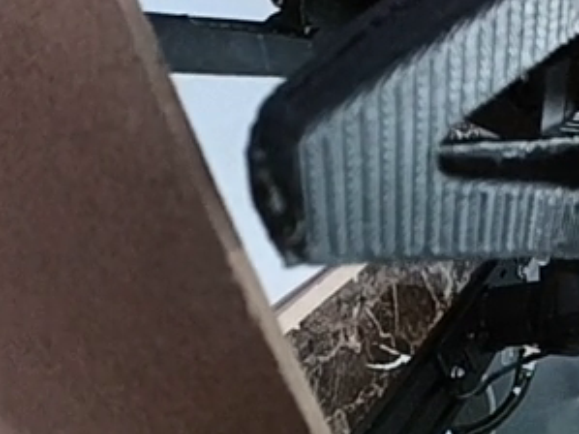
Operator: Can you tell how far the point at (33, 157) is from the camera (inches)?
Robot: 3.0 in
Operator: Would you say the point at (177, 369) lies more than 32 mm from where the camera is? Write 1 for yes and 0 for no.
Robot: 1
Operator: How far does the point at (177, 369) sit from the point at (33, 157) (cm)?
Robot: 3.0 cm
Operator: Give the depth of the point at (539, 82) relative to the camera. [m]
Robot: 0.115 m
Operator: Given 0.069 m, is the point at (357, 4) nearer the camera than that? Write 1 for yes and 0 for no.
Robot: 0
